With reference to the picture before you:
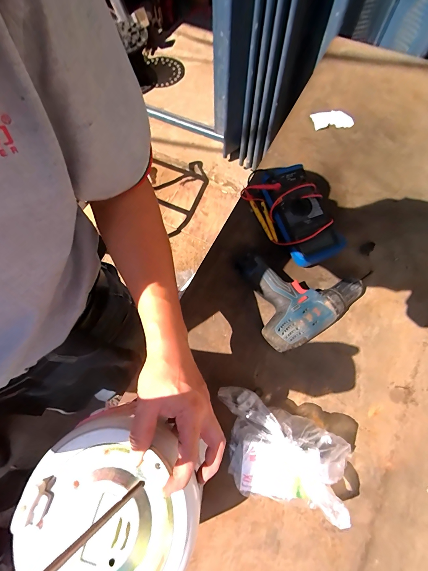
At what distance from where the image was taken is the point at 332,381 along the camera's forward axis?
1.462 feet

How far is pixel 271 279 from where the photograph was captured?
459 millimetres

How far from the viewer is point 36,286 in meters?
0.283

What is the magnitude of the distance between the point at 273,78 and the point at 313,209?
88.4 cm

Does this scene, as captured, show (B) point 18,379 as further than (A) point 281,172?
No

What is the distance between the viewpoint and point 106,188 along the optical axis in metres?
0.289

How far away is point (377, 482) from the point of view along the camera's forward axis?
0.399 meters

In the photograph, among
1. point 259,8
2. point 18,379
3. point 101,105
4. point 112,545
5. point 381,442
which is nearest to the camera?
point 101,105

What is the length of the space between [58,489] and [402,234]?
2.074 feet

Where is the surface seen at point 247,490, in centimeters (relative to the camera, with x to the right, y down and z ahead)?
(4.6, 28.2, 36.7)

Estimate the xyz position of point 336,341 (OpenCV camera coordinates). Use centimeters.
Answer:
(21.5, 9.9, 46.6)

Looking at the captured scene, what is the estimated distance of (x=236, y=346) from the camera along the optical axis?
470 millimetres

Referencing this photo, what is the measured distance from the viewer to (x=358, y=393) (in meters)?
0.440

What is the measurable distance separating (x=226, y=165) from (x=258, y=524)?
1487 millimetres

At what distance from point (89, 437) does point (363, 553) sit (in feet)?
1.346

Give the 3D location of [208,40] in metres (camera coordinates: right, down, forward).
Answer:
(-0.041, -1.702, 1.855)

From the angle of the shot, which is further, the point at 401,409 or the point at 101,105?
the point at 401,409

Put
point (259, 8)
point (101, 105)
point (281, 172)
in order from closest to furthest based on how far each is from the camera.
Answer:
point (101, 105) → point (281, 172) → point (259, 8)

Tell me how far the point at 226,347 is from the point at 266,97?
1.133 meters

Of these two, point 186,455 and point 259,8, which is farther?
point 259,8

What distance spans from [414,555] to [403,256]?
45.1 centimetres

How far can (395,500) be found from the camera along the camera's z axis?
0.391 metres

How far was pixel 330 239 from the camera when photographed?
48.0 centimetres
